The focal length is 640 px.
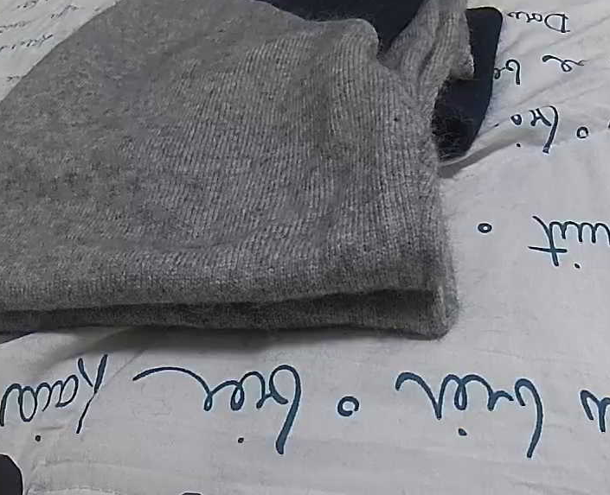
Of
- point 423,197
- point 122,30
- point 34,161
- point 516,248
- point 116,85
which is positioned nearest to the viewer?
point 423,197

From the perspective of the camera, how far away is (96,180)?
209 mm

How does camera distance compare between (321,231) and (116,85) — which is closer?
(321,231)

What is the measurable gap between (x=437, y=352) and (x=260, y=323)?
47 millimetres

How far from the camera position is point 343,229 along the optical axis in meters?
0.159

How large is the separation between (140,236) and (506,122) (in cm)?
14.1

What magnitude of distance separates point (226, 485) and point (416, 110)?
0.115 m

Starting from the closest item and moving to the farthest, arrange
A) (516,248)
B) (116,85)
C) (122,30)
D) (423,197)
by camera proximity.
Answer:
(423,197) → (516,248) → (116,85) → (122,30)

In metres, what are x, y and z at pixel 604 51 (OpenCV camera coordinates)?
(0.141, -0.102, 0.284)

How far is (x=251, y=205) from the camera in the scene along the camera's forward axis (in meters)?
0.187

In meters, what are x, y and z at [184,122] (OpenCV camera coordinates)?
(-0.041, -0.043, 0.215)

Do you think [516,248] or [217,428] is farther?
[516,248]

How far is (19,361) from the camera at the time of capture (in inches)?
7.06

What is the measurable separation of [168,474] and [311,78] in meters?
0.132

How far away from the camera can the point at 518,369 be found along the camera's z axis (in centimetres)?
15.1

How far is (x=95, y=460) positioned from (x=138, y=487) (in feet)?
0.055

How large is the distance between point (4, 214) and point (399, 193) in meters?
0.143

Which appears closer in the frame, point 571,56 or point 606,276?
point 606,276

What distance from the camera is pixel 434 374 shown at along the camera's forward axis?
153mm

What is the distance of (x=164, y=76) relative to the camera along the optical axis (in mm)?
249

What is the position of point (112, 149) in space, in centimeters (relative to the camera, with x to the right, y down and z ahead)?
(-6.6, -3.5, 21.2)

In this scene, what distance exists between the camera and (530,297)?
0.169 metres

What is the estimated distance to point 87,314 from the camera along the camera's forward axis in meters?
0.182
